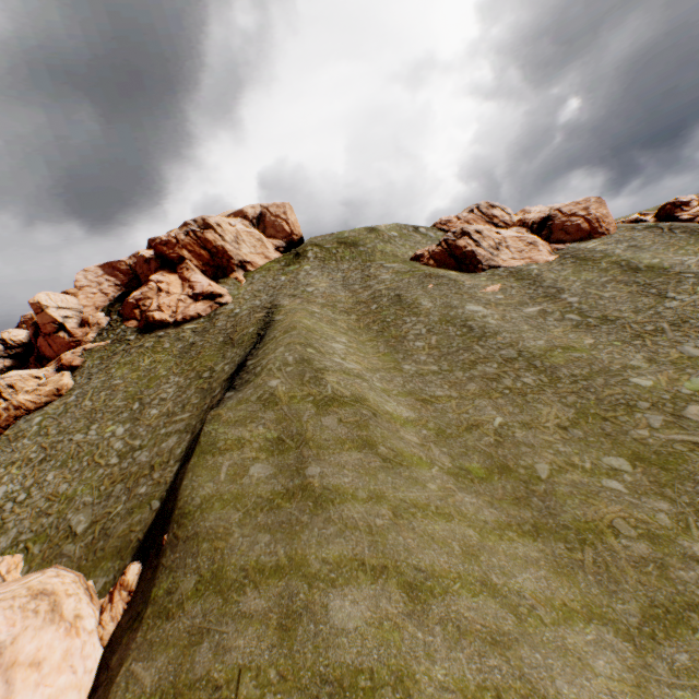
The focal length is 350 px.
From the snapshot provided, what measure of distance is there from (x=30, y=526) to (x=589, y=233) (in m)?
61.5

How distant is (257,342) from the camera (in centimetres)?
3291

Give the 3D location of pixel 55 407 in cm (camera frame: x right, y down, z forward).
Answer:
(-3040, 603, 3609)

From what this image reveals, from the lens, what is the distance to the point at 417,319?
3366 cm

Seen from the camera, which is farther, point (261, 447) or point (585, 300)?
point (585, 300)

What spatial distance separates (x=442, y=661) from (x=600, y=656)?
4.86 m

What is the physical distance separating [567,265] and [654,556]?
32673 millimetres

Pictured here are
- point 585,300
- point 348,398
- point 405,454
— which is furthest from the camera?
point 585,300

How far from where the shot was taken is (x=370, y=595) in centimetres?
1122

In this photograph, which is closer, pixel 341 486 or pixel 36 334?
pixel 341 486

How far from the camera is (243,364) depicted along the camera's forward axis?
99.2 feet

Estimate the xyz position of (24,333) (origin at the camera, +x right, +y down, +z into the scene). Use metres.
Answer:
(-50.73, -2.47, 54.56)

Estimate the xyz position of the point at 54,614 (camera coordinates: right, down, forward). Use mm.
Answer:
(-10976, 9840, 12984)

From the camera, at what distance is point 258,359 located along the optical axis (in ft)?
91.0

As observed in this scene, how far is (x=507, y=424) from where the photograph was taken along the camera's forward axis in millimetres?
20297

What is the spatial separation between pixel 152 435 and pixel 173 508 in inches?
621

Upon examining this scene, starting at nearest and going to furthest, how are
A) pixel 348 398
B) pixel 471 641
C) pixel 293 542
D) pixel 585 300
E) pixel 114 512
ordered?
1. pixel 471 641
2. pixel 293 542
3. pixel 348 398
4. pixel 114 512
5. pixel 585 300

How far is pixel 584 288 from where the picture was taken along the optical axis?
3253cm

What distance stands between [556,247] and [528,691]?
152ft

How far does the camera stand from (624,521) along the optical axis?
14266 millimetres

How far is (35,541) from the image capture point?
23.4 m

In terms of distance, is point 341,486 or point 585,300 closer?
point 341,486

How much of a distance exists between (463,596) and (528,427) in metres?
11.3
